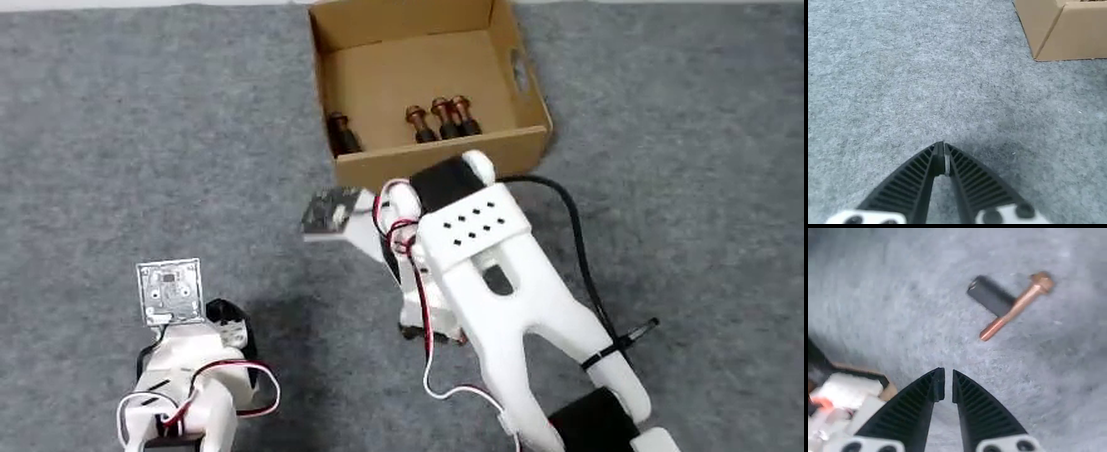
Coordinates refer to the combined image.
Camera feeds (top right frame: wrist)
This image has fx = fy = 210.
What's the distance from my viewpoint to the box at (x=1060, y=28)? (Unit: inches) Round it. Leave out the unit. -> 8
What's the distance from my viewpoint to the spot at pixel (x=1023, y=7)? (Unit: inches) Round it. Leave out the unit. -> 10
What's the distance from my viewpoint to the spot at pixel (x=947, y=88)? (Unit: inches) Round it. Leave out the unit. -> 8
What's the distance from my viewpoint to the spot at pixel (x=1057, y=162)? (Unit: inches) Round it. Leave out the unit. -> 7
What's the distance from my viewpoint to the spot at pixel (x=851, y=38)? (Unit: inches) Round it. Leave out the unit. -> 9
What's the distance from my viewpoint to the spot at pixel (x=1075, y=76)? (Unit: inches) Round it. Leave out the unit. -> 9
